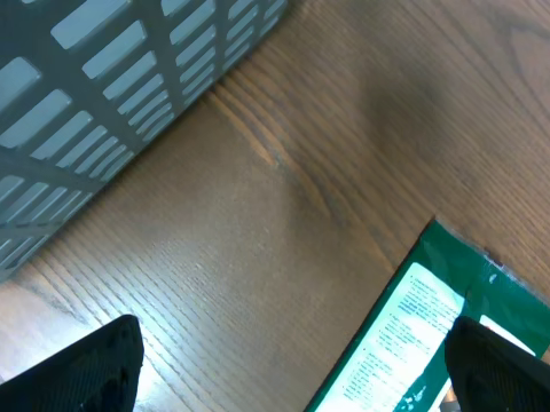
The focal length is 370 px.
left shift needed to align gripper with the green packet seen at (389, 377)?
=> no
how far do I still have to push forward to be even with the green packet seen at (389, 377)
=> 5.0 inches
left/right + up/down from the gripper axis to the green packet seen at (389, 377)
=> right by 2.9 inches, down by 6.7 inches
